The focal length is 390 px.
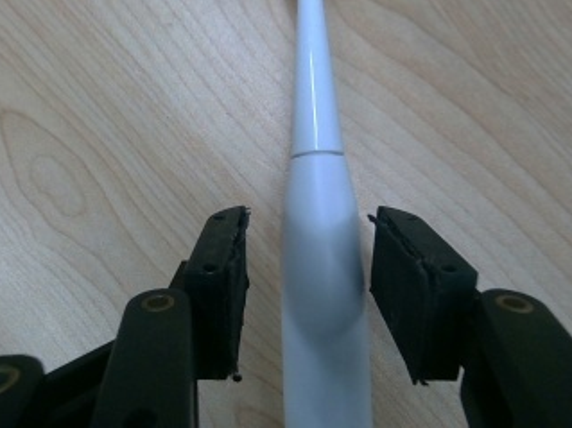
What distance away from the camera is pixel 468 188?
12.7cm

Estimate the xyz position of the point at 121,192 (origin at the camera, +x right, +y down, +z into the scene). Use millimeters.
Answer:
(-54, -7, 127)

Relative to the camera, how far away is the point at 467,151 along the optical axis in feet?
0.417

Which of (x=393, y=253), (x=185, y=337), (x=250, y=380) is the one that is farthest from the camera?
(x=250, y=380)

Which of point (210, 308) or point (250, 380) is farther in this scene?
point (250, 380)

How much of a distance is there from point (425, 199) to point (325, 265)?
0.179 ft

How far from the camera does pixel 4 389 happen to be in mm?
52

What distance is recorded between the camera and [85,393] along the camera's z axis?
0.062 metres

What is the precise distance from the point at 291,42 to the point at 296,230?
71 mm

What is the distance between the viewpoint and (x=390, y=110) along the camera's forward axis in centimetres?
12.8

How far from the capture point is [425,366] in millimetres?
75

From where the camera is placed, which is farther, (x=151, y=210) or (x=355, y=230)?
(x=151, y=210)

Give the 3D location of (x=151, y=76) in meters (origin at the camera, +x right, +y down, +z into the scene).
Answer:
(-0.045, -0.046, 0.128)

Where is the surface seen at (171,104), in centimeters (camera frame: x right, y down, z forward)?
(-3.8, -3.6, 12.8)

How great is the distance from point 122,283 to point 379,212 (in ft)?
0.278

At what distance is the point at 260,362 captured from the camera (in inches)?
4.92

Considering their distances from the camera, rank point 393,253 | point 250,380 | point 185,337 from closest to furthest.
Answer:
point 185,337 < point 393,253 < point 250,380

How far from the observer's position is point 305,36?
119mm

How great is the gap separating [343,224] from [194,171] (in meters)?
0.058

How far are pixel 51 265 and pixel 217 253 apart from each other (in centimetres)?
8.1

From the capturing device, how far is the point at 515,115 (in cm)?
12.7

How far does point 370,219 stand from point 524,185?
5.1cm
